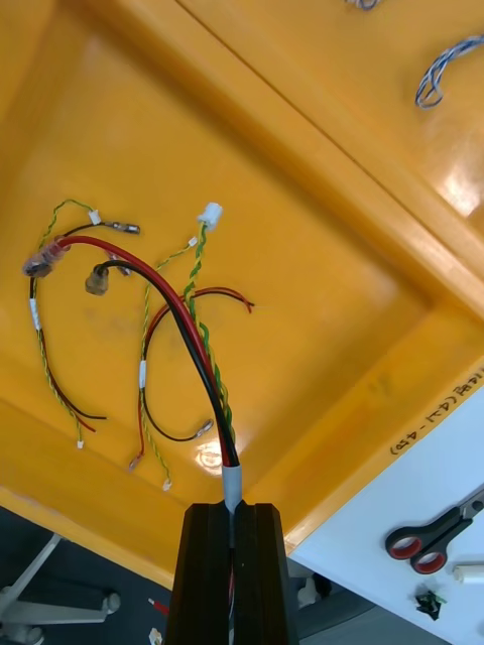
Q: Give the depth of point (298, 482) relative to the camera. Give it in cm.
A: 30.4
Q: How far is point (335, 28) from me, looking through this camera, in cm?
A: 22.2
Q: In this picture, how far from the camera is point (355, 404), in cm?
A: 30.0
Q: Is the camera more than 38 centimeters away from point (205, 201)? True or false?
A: false
